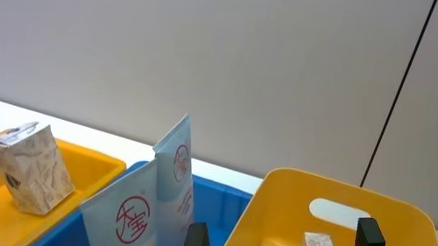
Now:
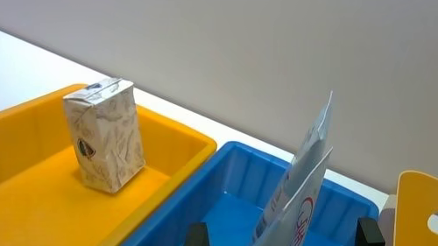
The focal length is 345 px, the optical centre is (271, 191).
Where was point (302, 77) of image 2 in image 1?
[212, 99]
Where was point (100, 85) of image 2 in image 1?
[19, 129]
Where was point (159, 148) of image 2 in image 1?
[84, 173]
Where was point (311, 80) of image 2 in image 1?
[220, 100]
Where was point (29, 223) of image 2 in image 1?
out of view
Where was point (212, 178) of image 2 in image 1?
hidden
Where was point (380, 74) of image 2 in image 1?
[274, 90]
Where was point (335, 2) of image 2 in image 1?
[223, 35]
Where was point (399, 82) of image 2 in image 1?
[290, 95]
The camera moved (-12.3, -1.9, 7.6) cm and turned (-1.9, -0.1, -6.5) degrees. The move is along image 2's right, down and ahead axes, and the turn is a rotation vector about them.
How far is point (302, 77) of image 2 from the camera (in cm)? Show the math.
Same point in image 1: (212, 99)
Lens distortion: small
Corrected for the turn = (212, 99) rotated by (1.9, 0.1, 6.5) degrees = (224, 81)
Parallax in x = 224 - 302 = -78 px
Pixels from centre = 224 - 271 = -47 px
Depth = (focal length * move right - pixels from centre * move ahead) / parallax = (345 * (-12.3) - (-47) * 7.6) / (-78) = (-4243.5 - (-357.2)) / (-78) = -3886.3 / (-78) = 49.8 cm
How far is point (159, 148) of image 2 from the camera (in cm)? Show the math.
Same point in image 1: (84, 173)
Lens distortion: small
Corrected for the turn = (84, 173) rotated by (1.9, 0.1, 6.5) degrees = (88, 140)
Parallax in x = 88 - 159 = -71 px
Pixels from centre = 88 - 271 = -183 px
Depth = (focal length * move right - pixels from centre * move ahead) / parallax = (345 * (-12.3) - (-183) * 7.6) / (-71) = (-4243.5 - (-1390.8)) / (-71) = -2852.7 / (-71) = 40.2 cm
